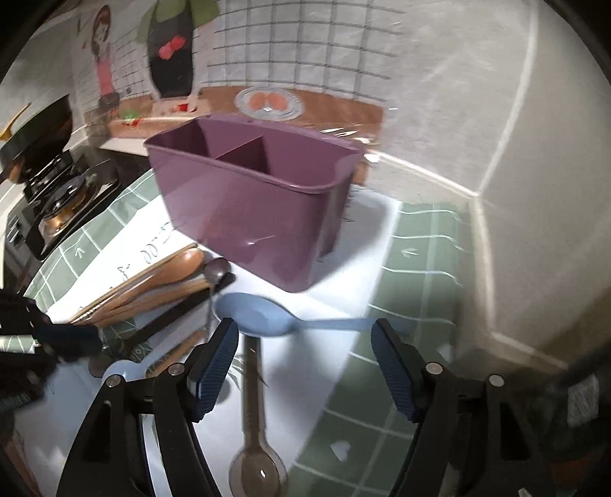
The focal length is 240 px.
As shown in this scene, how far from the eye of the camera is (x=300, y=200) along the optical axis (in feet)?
0.407

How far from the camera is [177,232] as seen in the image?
0.768ft

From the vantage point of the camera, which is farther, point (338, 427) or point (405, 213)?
point (405, 213)

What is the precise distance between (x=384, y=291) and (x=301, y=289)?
0.247 ft

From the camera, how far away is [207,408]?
0.220 feet

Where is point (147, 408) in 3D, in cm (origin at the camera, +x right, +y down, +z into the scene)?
(-5.6, 5.3, 5.7)

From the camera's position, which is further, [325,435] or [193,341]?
[193,341]

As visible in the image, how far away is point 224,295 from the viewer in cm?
18.3

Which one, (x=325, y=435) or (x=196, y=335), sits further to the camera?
(x=196, y=335)

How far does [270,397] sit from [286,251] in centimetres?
10.5

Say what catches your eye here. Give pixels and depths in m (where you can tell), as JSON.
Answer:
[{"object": "dark pan", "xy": [38, 133]}, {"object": "white cloth", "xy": [343, 275], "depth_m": 0.213}, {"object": "purple two-compartment utensil caddy", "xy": [248, 195], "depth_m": 0.139}, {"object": "wall", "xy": [535, 190]}, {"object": "green tiled mat", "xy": [420, 244], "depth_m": 0.226}, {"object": "gas stove", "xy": [57, 199]}]

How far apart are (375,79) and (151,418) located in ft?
1.270

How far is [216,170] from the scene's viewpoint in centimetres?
13.7

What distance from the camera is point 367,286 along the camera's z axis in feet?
0.681

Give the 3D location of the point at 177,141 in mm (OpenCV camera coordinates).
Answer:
(-131, -122, 195)

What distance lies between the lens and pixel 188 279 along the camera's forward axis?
0.200 m

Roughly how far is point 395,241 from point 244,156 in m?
0.177

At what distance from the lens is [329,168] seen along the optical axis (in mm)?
179
